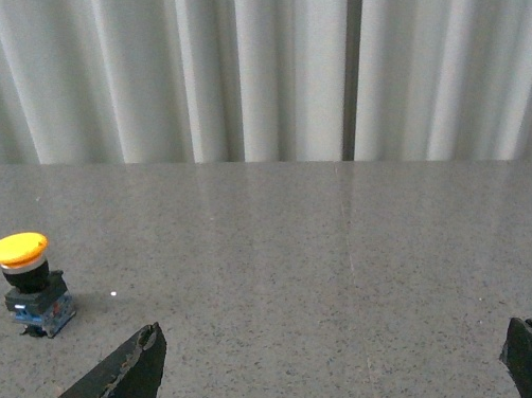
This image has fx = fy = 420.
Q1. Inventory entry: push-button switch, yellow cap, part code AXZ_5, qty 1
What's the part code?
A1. AXZ_5

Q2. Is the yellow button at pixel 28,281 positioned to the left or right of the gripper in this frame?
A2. left

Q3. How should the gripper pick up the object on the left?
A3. Grip its dark body from the sides

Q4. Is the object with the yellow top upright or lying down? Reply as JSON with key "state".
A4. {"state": "upright"}

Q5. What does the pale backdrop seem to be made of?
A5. Draped fabric

